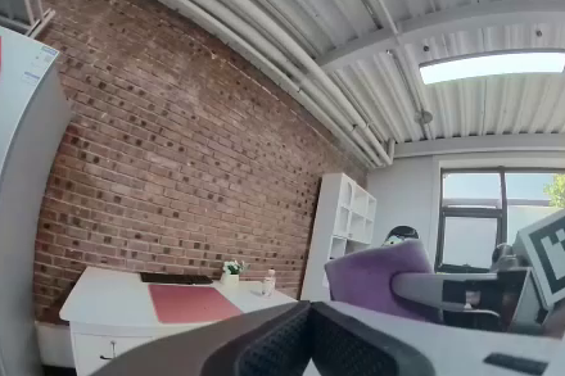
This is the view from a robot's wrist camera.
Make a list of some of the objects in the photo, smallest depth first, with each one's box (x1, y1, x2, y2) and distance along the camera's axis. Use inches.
1. purple chair: [325, 240, 437, 322]; 8.1 in
2. red desk mat: [148, 284, 241, 323]; 28.4 in
3. black keyboard: [140, 272, 213, 285]; 34.9 in
4. clear bottle: [262, 269, 276, 296]; 45.9 in
5. small potted plant: [221, 261, 245, 286]; 48.6 in
6. white bookshelf: [302, 173, 376, 302]; 80.3 in

